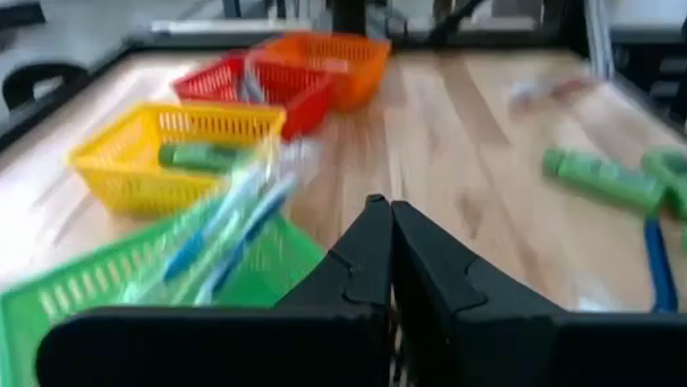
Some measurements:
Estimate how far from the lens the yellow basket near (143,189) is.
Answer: 34.2 cm
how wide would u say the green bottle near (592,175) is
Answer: 3.1 cm
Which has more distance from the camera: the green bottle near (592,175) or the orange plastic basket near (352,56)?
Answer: the orange plastic basket
